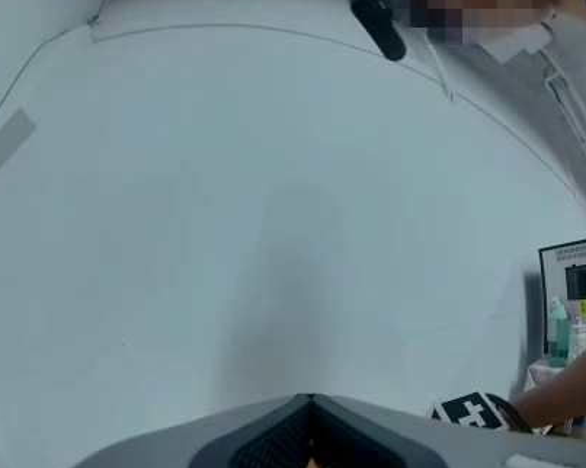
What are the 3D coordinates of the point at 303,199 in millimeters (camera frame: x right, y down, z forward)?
(24, -84, 544)

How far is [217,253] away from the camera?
0.466 meters

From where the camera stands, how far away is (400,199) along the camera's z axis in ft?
2.007

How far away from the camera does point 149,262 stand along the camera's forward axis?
431 mm

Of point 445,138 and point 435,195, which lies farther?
point 445,138

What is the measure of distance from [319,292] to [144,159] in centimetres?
53.5

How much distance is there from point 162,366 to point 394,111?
3.364 ft

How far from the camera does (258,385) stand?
1.295 feet

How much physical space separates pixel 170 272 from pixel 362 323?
1.493 feet

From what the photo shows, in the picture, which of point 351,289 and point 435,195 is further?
point 435,195

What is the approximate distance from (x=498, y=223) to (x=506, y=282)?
251 millimetres

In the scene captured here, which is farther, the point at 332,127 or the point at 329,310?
the point at 332,127

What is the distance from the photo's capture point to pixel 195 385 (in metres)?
0.371

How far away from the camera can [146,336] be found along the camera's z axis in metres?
0.383

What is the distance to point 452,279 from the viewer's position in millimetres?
579

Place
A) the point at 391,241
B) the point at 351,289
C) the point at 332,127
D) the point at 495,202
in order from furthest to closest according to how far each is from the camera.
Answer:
the point at 495,202 → the point at 332,127 → the point at 391,241 → the point at 351,289

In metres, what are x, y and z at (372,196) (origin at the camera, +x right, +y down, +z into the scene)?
(0.217, -0.107, 0.591)

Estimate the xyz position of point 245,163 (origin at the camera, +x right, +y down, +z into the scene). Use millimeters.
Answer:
(-117, -175, 543)

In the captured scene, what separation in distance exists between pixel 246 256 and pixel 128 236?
0.272 m

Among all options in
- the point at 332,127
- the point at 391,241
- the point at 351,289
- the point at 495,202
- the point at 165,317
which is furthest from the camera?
the point at 495,202

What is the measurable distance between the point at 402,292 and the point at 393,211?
23.0 centimetres

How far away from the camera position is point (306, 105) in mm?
641

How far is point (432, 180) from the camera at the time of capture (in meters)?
0.670
